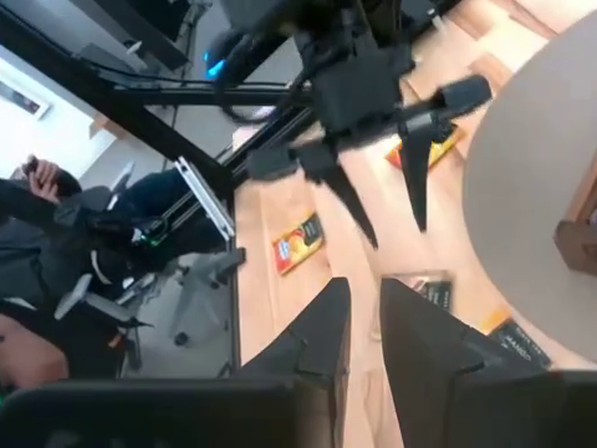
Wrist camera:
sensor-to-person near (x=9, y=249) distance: 1.460 meters
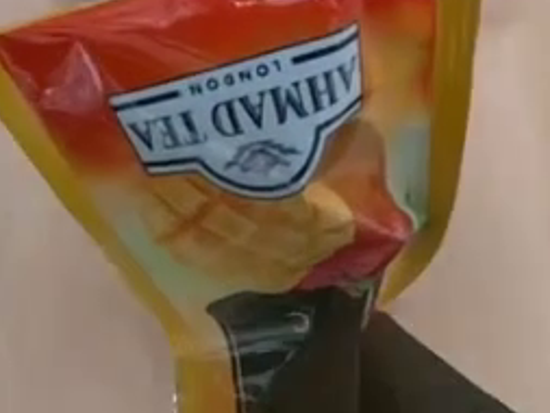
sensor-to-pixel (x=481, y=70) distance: 0.143 meters
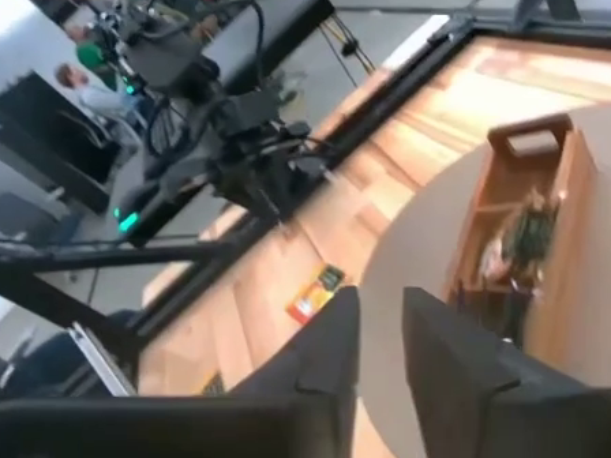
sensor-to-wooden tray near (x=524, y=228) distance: 0.297 meters
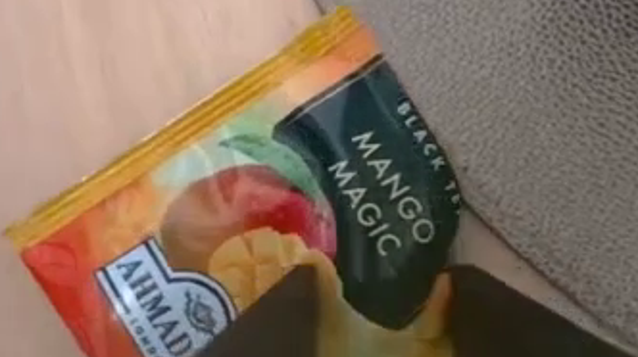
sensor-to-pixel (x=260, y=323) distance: 0.079 meters
